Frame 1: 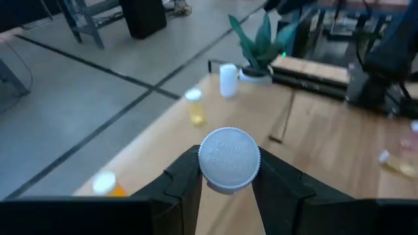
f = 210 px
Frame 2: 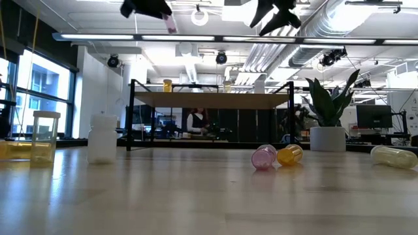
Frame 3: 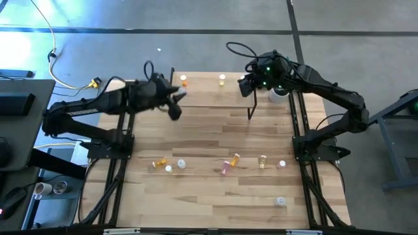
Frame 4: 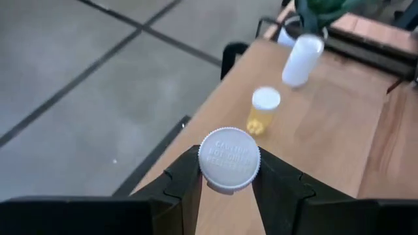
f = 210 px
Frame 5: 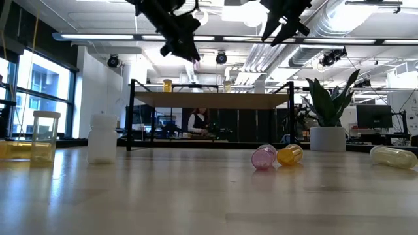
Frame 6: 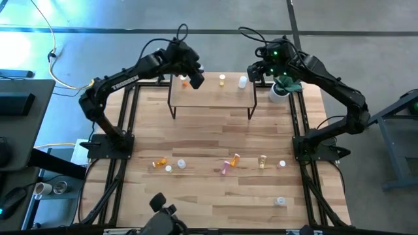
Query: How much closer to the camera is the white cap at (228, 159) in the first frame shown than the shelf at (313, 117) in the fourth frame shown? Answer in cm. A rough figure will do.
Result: 17 cm
